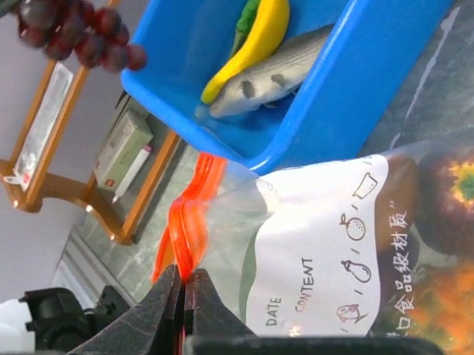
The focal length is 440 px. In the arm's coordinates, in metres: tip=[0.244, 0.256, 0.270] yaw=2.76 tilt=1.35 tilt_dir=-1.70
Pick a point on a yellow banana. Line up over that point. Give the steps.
Yellow banana: at (267, 35)
Going straight down, the gripper lands at: (463, 336)
Error right in the image ≈ -0.127 m
Error up in the image ≈ 0.336 m
Image right, in the arm's axes = (cos(yaw), sin(yaw)) = (cos(2.76), sin(2.76)) = (-0.928, 0.372)
Image up, in the arm's axes = (-sin(yaw), cos(yaw)) = (-0.372, -0.928)
Move = error right × image right + error up × image up = -0.127 × (-0.928, 0.372) + 0.336 × (-0.372, -0.928) = (-0.007, -0.359) m
Goal = tip + move = (0.244, 0.256) + (-0.007, -0.359) = (0.237, -0.103) m
Distance to move = √((-0.007)² + (-0.359)²) = 0.359 m
Lined up already (within 0.02 m)? 0.359 ≥ 0.02, so no
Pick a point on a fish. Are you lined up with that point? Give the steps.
Fish: at (273, 78)
Going straight down, the gripper lands at: (463, 336)
Error right in the image ≈ -0.115 m
Error up in the image ≈ 0.263 m
Image right, in the arm's axes = (cos(yaw), sin(yaw)) = (cos(2.76), sin(2.76)) = (-0.928, 0.372)
Image up, in the arm's axes = (-sin(yaw), cos(yaw)) = (-0.372, -0.928)
Move = error right × image right + error up × image up = -0.115 × (-0.928, 0.372) + 0.263 × (-0.372, -0.928) = (0.009, -0.287) m
Goal = tip + move = (0.244, 0.256) + (0.009, -0.287) = (0.253, -0.031) m
Distance to move = √(0.009² + (-0.287)²) = 0.287 m
Lined up (within 0.02 m)? 0.287 ≥ 0.02, so no
